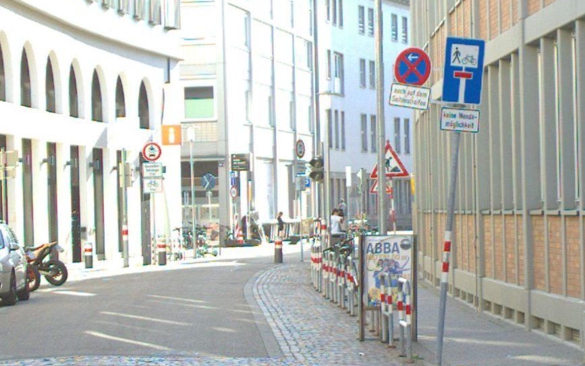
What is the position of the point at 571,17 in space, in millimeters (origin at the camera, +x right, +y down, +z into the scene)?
(3076, -1804, 25629)

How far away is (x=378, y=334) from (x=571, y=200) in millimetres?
3677

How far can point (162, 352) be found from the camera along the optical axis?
24850 millimetres

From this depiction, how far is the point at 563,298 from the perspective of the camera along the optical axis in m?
26.7

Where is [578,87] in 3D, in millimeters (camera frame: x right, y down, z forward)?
(3219, -1066, 26105)

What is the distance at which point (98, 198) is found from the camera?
79302 millimetres

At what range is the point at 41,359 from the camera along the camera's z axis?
24.2 m

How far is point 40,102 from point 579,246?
1721 inches

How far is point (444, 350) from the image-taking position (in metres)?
25.9

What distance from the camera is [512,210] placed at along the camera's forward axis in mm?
31613

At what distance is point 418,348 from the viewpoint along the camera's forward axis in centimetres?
2625

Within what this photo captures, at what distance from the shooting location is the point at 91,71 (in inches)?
3007

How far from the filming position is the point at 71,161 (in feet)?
247

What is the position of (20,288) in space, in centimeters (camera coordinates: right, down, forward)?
(-466, 179, 3950)

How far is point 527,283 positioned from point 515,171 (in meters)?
2.05
